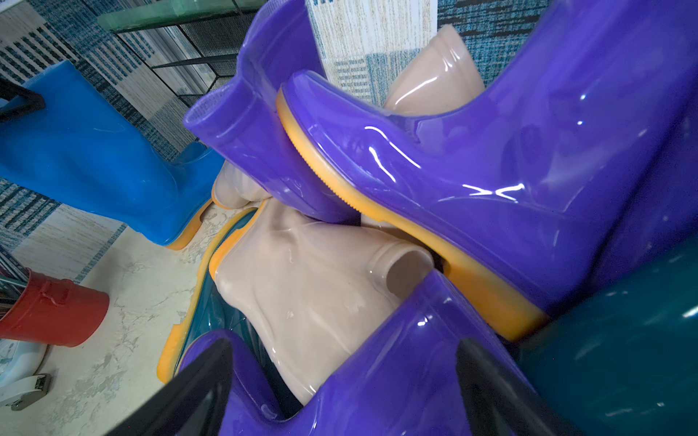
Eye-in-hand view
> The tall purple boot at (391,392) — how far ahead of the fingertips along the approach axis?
The axial distance from the jaws to the tall purple boot at (391,392) is 2.4 centimetres.
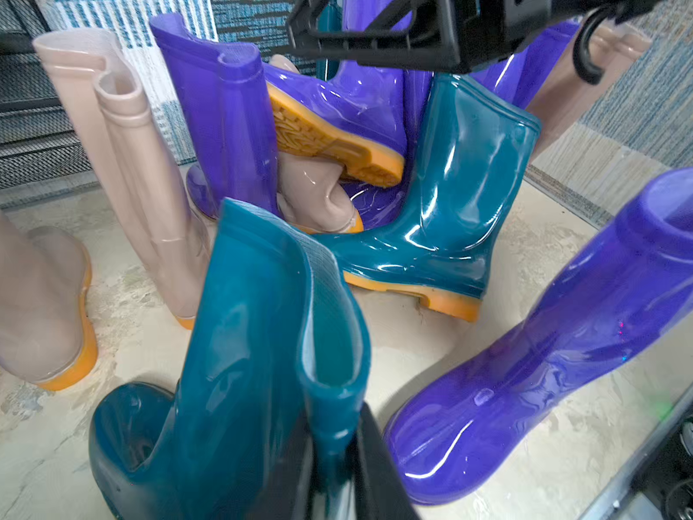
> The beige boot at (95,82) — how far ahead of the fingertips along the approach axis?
The axial distance from the jaws to the beige boot at (95,82) is 16.5 centimetres.
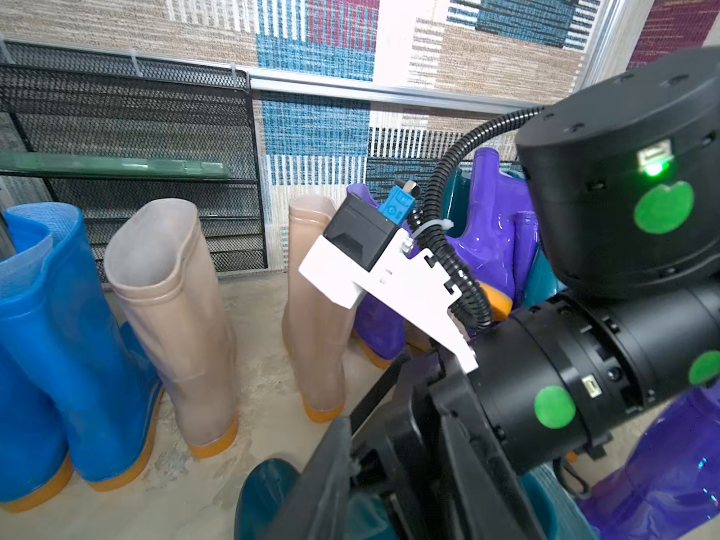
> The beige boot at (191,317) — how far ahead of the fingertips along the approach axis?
The axial distance from the jaws to the beige boot at (191,317) is 15.9 centimetres.
